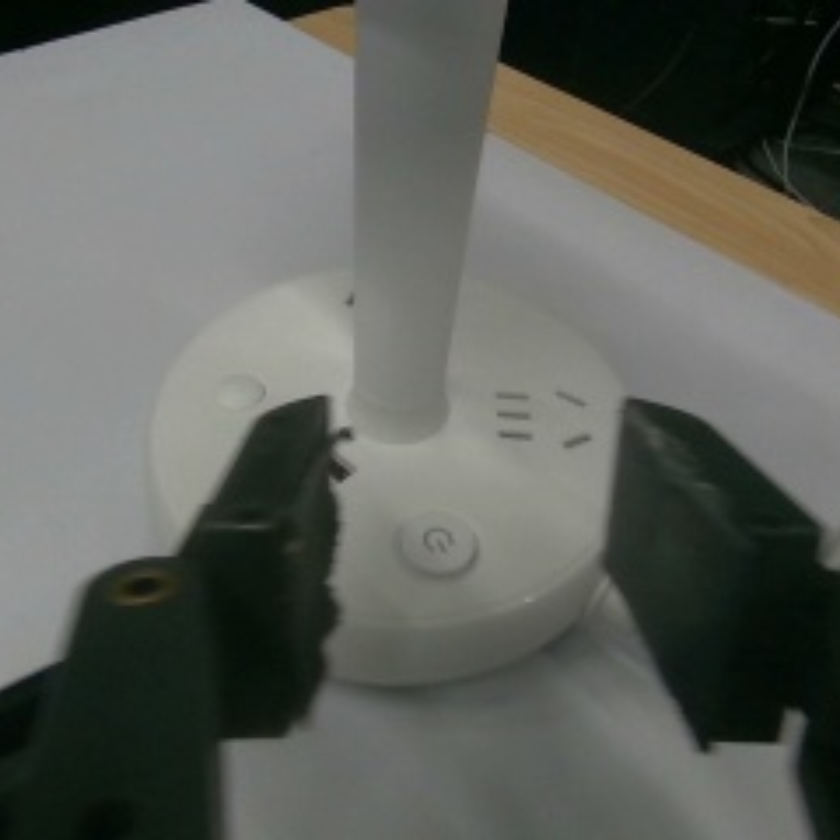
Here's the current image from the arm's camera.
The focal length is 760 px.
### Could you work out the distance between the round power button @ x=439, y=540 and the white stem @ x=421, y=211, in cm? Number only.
6.5

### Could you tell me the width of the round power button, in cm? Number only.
1.6

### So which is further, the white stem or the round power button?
round power button

